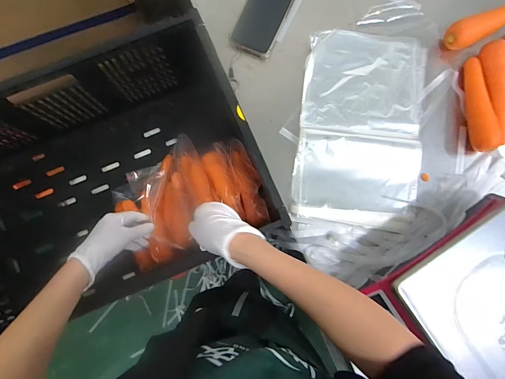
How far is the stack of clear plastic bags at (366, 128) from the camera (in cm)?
50.7
